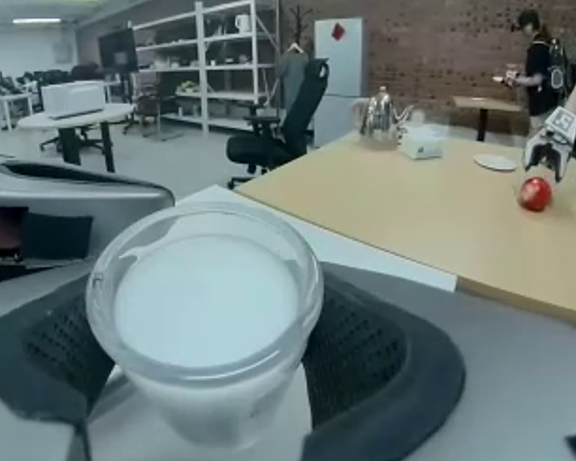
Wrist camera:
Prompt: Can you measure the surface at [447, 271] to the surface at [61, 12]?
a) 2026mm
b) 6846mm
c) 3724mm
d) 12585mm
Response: b) 6846mm

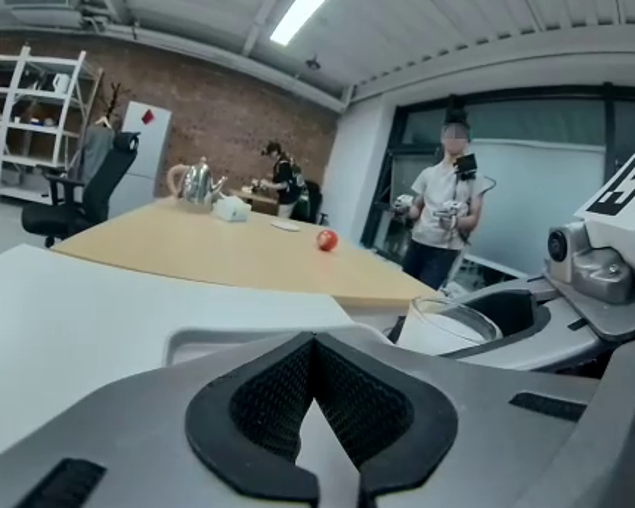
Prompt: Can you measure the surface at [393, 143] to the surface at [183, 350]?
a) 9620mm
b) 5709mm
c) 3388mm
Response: c) 3388mm

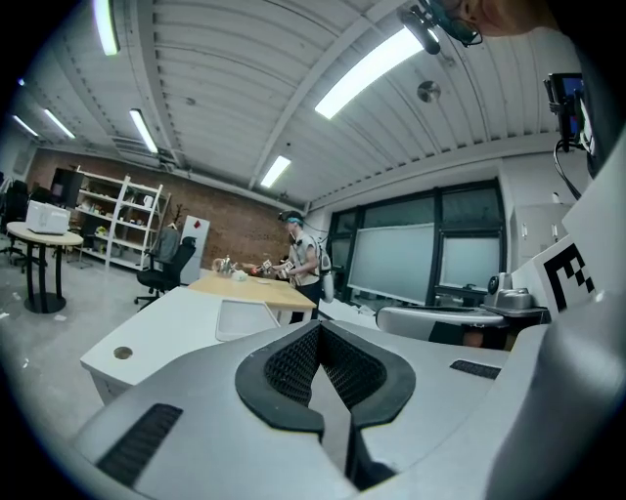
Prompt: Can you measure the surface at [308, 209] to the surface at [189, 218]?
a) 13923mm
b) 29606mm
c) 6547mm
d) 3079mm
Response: d) 3079mm

